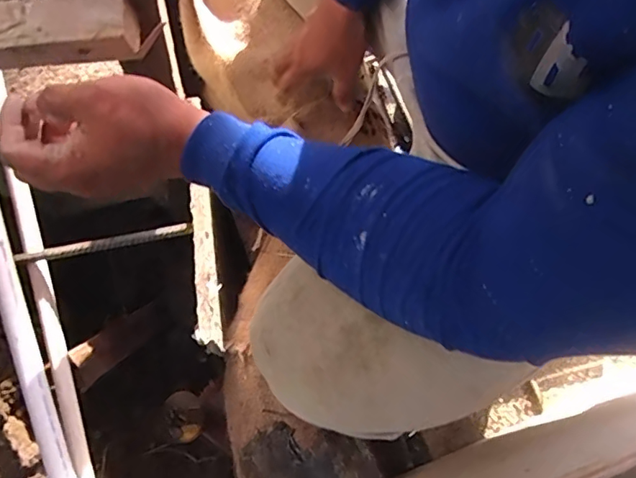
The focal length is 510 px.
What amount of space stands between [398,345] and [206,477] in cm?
55.4

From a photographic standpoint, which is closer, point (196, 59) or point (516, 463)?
point (516, 463)

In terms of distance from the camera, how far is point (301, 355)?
40.1 cm

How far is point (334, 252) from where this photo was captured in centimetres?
33.7

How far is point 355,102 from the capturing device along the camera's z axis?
0.642 m

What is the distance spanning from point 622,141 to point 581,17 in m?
0.047

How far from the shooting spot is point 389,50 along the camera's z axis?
54.1 centimetres

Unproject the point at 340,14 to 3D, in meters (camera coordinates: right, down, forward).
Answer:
(0.025, -0.252, 0.578)

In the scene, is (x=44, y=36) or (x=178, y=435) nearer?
(x=44, y=36)

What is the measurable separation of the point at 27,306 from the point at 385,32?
0.507m

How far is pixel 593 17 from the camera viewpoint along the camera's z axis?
181mm

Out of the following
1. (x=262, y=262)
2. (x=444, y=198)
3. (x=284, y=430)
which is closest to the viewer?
(x=444, y=198)

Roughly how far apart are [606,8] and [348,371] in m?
0.288

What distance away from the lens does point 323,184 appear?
0.336 metres

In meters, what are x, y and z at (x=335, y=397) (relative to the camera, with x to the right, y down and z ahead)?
(0.014, 0.123, 0.395)

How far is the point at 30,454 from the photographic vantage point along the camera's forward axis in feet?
2.216

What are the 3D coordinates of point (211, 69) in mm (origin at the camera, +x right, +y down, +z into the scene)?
(-161, -256, 772)

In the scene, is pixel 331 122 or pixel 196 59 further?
pixel 196 59

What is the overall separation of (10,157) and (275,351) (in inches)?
9.36

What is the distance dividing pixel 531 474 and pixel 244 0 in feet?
2.337

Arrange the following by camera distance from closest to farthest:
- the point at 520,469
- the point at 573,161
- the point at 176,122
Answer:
the point at 573,161 < the point at 176,122 < the point at 520,469

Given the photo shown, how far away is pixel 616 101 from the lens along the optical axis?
18.2 centimetres

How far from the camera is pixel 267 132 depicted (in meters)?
0.356
